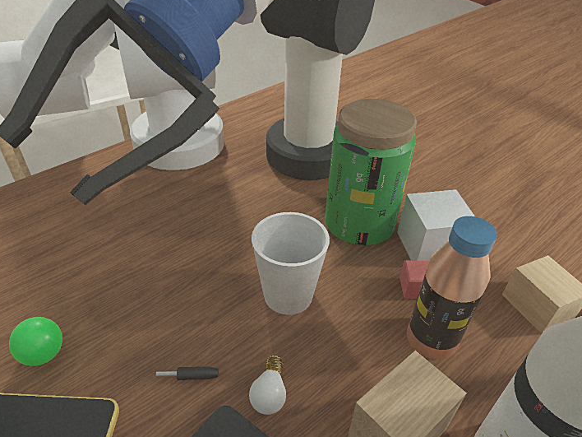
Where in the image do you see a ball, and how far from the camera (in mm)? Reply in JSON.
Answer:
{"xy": [35, 341], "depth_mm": 369}

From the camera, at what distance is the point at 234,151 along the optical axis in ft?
2.111

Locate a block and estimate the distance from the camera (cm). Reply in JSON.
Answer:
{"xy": [404, 415], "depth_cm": 31.1}

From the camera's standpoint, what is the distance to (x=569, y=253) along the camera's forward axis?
0.513m

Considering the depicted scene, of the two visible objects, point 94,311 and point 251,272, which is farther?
point 251,272

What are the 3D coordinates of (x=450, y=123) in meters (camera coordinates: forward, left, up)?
(0.714, -0.239, 0.143)

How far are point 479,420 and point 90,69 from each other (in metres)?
0.624

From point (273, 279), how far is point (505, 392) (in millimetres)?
190

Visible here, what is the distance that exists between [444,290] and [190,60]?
0.247m

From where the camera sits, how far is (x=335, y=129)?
0.462 m

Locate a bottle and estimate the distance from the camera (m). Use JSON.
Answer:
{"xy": [452, 289], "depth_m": 0.351}

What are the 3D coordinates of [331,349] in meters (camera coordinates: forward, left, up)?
(0.413, -0.036, -0.115)

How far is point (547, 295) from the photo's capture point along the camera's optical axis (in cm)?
41.6

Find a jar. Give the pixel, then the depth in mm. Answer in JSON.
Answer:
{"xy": [369, 169], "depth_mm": 440}

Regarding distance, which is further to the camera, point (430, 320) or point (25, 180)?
point (25, 180)

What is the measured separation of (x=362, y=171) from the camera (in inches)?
17.47

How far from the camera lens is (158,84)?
0.539m

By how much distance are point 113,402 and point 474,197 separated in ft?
1.495

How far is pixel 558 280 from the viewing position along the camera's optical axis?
0.430m

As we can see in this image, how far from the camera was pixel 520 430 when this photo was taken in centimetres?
28.8
